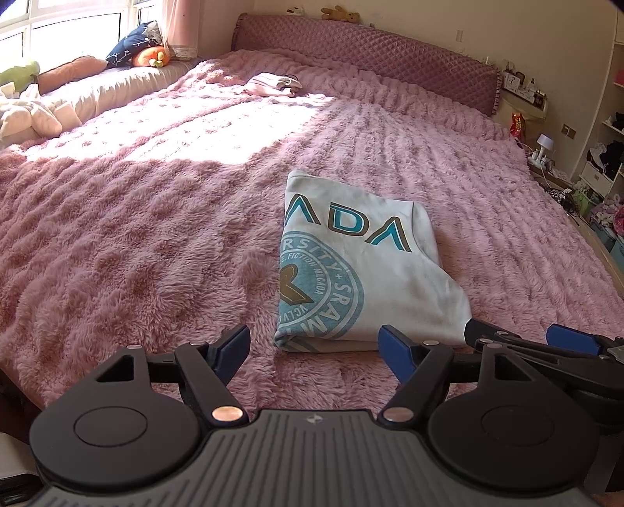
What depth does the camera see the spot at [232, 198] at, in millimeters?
approx. 498 millimeters
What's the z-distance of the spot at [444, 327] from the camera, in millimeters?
approx. 332 millimeters
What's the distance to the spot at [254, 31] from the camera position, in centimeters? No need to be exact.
approx. 169 centimeters
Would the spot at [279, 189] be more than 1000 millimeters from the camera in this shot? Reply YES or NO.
NO
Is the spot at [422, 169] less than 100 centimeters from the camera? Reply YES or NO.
YES
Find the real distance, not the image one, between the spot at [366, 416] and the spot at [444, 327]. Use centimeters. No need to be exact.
approx. 31 centimeters
